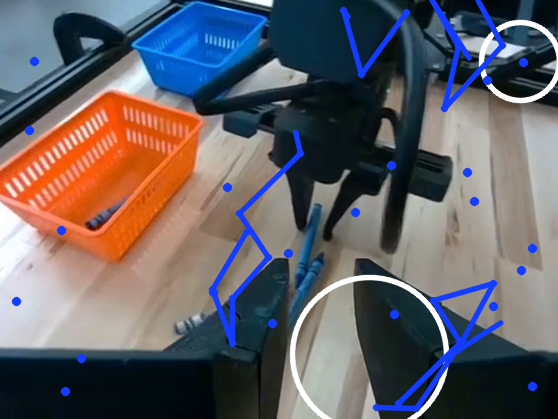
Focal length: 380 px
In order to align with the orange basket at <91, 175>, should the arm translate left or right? Left.
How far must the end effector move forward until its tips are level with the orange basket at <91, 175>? 259 millimeters.
